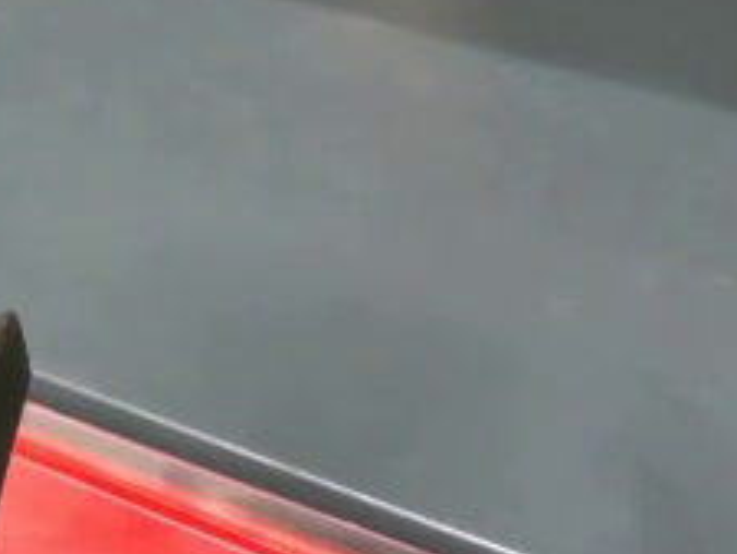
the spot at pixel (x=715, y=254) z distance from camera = 24.1 cm
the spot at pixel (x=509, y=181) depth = 25.9 cm
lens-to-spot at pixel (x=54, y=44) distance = 30.0 cm
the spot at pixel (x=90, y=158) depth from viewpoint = 26.8 cm
